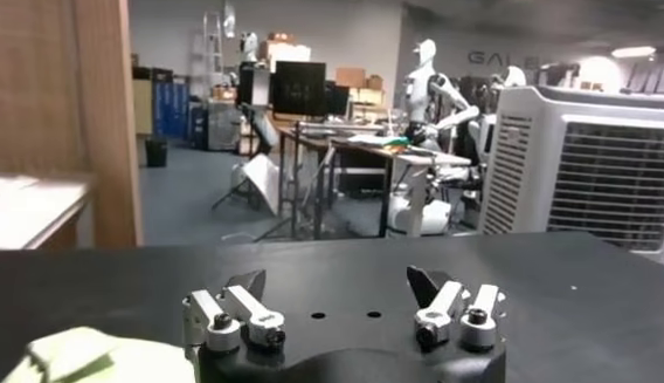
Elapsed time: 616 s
Operator: Estimate the camera's range to the point seen at (83, 367).
Robot: The depth is 0.31 m.
Operator: Judge whether the surface at (525, 52) lies more than 20 m away from the camera.
Robot: No.
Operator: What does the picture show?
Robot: A gripper faces a dark tabletop with a pale green cloth on it, and behind it is a cluttered workshop with white humanoid robots, desks and boxes.
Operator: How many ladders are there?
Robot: Just one
Operator: Please identify which of the surface at (213, 250) and the surface at (163, 95) is nearest the camera.
Robot: Going with the surface at (213, 250).
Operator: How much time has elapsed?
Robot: 616 seconds have elapsed.
Operator: Does the gap between the lens and the surface at (470, 258) exceed 0.5 m?
Robot: Yes.
